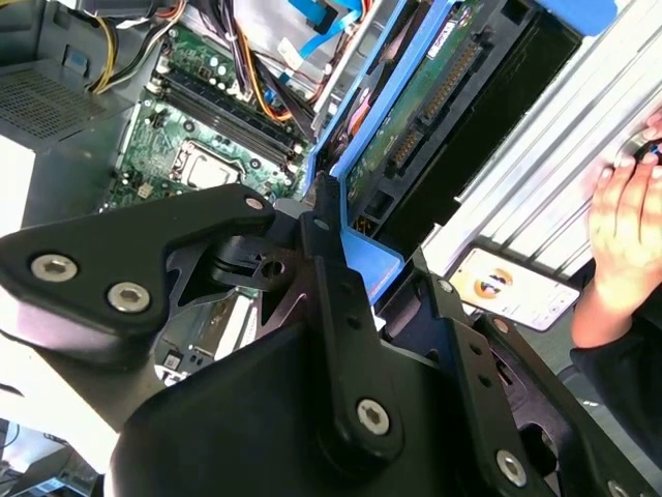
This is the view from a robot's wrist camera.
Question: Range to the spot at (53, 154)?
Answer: 0.308 m

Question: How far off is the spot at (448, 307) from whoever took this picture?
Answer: 0.119 m

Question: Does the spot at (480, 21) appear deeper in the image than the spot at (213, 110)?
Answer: No

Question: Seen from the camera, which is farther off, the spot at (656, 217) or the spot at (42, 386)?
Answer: The spot at (656, 217)

